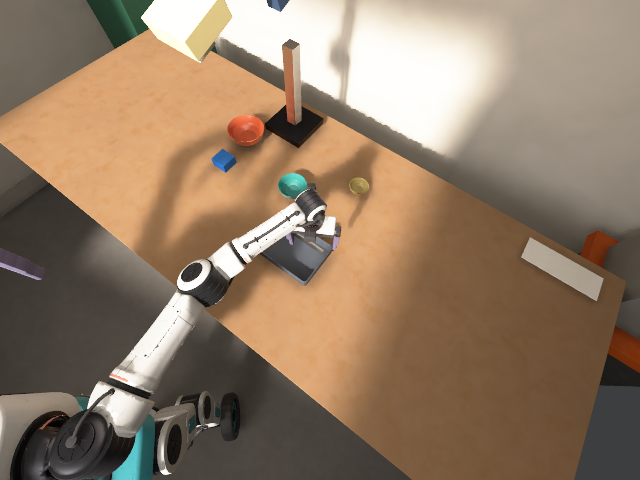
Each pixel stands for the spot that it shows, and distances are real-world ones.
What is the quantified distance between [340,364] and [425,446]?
312 millimetres

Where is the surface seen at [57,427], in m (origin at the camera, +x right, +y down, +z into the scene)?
(-0.445, 0.318, 0.499)

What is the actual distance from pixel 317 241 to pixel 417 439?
2.163 ft

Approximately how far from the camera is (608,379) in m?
1.380

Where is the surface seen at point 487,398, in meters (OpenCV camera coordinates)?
(0.498, 0.471, 0.875)

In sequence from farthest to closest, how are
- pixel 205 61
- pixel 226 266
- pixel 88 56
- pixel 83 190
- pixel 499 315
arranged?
pixel 88 56, pixel 205 61, pixel 83 190, pixel 499 315, pixel 226 266

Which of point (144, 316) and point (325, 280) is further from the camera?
point (144, 316)

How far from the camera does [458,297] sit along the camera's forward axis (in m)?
1.001

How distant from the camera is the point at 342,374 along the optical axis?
886 millimetres

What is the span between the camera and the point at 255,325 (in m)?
0.935

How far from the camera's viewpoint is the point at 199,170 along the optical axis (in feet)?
3.860

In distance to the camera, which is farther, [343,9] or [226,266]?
[343,9]

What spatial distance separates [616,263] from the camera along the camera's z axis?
1.215m

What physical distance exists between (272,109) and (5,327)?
1.965 m

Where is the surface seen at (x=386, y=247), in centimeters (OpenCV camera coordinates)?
(24.1, 2.7, 106.8)

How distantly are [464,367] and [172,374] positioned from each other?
1.492m

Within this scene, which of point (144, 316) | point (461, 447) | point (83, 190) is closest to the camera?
point (461, 447)

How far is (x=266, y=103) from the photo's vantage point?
134.7cm

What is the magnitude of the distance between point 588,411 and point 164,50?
222.5 cm

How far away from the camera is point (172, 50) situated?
1.475 meters

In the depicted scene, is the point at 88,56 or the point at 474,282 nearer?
the point at 474,282

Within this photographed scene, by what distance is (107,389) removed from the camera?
49.1 cm

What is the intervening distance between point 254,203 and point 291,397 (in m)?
1.111
